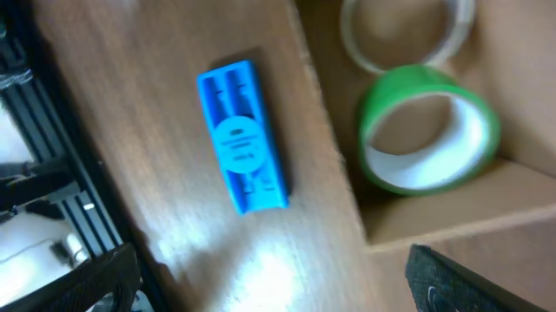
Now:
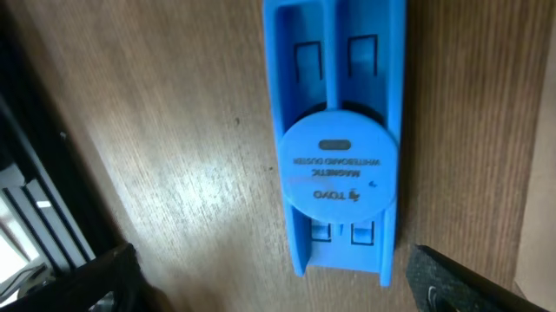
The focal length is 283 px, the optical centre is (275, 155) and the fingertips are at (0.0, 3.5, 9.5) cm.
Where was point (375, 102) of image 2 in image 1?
[250, 111]
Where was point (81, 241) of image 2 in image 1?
[112, 230]
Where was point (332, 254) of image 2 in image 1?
[257, 200]
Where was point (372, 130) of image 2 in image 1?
[249, 122]
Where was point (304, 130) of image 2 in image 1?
[222, 127]
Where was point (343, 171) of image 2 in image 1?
[243, 143]
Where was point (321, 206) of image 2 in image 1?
[238, 164]
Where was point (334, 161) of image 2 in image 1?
[238, 139]
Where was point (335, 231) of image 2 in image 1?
[254, 184]
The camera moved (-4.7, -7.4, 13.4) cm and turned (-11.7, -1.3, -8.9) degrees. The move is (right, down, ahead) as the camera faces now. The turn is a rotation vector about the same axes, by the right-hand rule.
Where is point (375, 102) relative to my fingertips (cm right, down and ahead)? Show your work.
Same point in image 1: (250, 111)
Lens distortion: small
Corrected for the turn = (250, 111) rotated by (11.7, 1.3, 8.9) degrees = (267, 46)
Parallax in x = 267 - 375 = -108 px
Pixels from centre = 267 - 275 = -8 px
Depth = (focal length * move right - pixels from centre * move ahead) / parallax = (283 * (-4.7) - (-8) * 13.4) / (-108) = (-1330.1 - (-107.2)) / (-108) = -1222.9 / (-108) = 11.3 cm
Right of the camera = (x - centre x) * depth / focal length = (375 - 275) * 11.3 / 283 = 4.0 cm
Down from the camera = (y - centre y) * depth / focal length = (102 - 155) * 11.3 / 283 = -2.1 cm
From the fingertips = (right, down, depth) - fingertips = (4.0, -2.1, 11.3) - (0.0, 3.5, 9.5) = (4.0, -5.6, 1.8) cm
Between the fingers? no
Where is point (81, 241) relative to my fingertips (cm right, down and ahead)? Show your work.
Same point in image 1: (112, 230)
Lens distortion: small
Corrected for the turn = (112, 230) rotated by (11.7, 1.3, 8.9) degrees = (119, 146)
Parallax in y = 146 - 241 = -95 px
Pixels from centre = 146 - 155 = -9 px
Depth = (focal length * move down - pixels from centre * move ahead) / parallax = (283 * (-7.4) - (-9) * 13.4) / (-95) = (-2094.2 - (-120.6)) / (-95) = -1973.6 / (-95) = 20.8 cm
Right of the camera ≈ -14.5 cm
Down from the camera ≈ 6.4 cm
From the fingertips = (right, down, depth) - fingertips = (-14.5, 6.4, 20.8) - (0.0, 3.5, 9.5) = (-14.5, 2.9, 11.3) cm
Between the fingers? no
